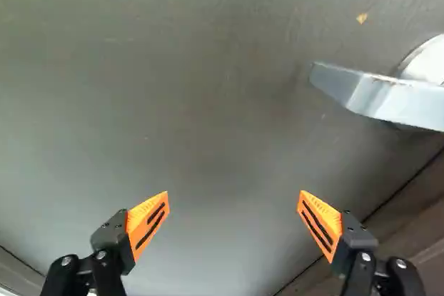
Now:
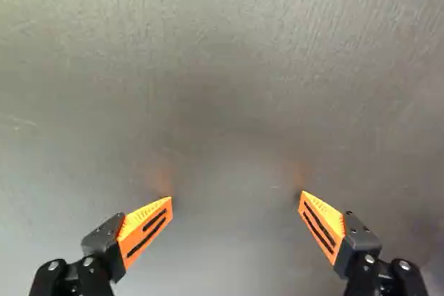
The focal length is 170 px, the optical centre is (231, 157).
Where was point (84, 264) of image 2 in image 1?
on the gripper
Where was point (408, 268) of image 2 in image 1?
on the gripper
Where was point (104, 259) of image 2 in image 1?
on the gripper
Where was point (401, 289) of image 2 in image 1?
on the gripper
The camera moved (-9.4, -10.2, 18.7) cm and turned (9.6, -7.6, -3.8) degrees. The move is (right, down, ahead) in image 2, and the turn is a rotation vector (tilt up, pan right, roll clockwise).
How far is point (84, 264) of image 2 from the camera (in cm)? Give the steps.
In image 1: it moves with the camera, so can't triangulate
Estimated depth: about 9.3 cm
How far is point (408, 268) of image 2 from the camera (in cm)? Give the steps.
In image 1: it moves with the camera, so can't triangulate
Estimated depth: about 9.4 cm
